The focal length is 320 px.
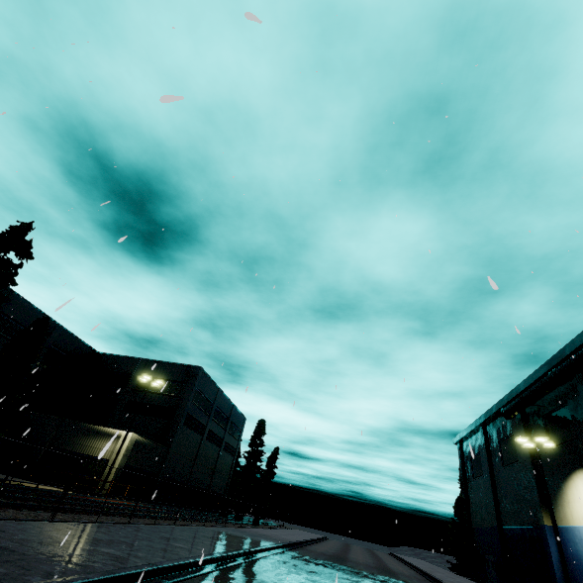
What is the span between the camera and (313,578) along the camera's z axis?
46.8 ft

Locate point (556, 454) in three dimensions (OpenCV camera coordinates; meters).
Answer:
(21.19, 13.18, 25.52)

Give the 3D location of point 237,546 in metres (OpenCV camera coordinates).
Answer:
(-2.78, 13.04, 16.28)

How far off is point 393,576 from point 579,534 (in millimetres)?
13397

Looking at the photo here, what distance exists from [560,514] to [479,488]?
57.0 feet

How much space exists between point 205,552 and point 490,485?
36687 mm

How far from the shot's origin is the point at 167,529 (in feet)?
55.2

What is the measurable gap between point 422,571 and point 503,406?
698 inches

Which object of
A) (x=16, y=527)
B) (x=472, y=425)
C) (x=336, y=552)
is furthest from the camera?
(x=472, y=425)

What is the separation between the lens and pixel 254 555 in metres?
16.3

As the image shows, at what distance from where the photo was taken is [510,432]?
3321 centimetres

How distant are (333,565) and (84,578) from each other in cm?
2006

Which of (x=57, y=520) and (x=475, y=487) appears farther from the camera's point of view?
(x=475, y=487)

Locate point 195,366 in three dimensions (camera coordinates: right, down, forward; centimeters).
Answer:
(-1269, 1012, 4192)

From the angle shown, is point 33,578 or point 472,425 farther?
point 472,425

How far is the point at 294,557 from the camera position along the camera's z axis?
20.1 meters

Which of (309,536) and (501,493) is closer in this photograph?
(501,493)

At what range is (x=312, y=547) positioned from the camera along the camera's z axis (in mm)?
30918

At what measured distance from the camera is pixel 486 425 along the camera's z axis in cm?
3874

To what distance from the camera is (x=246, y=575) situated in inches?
459

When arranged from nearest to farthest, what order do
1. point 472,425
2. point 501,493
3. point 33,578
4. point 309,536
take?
point 33,578 → point 501,493 → point 472,425 → point 309,536

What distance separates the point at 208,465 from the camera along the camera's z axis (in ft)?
154

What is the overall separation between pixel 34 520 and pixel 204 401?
3423cm
